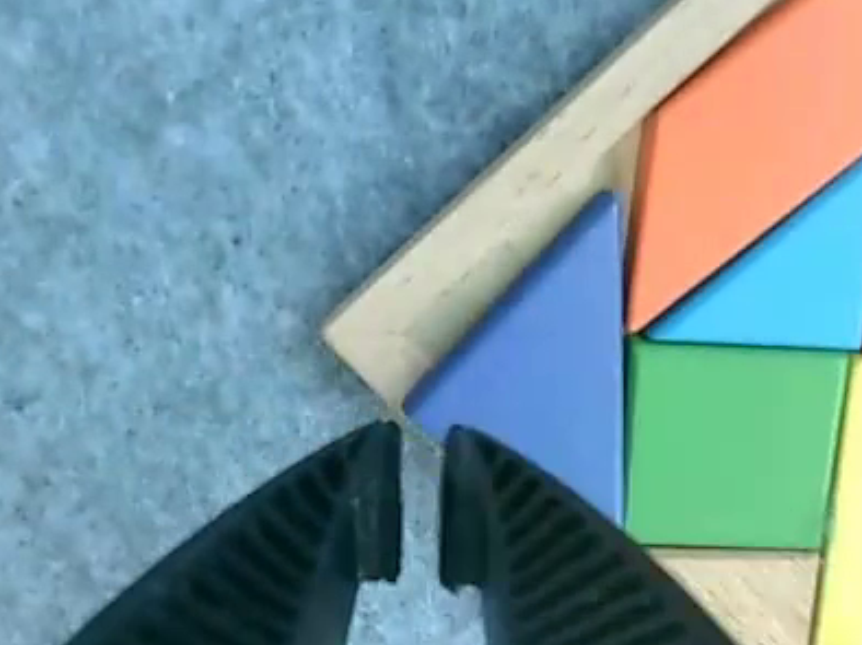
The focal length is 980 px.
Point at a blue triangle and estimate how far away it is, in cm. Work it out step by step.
Pixel: (534, 377)
Edge pixels: (445, 358), (622, 358)
Apparent span = 622 − 445 = 177 px
Real span ≈ 2.7 cm
Distance from the camera = focal length × real span / apparent span = 980 × 2.7 / 177 = 14.9 cm
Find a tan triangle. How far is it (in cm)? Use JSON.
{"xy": [758, 593], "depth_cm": 16.5}
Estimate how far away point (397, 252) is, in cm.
15.5
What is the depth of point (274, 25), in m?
0.150
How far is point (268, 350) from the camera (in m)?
0.162
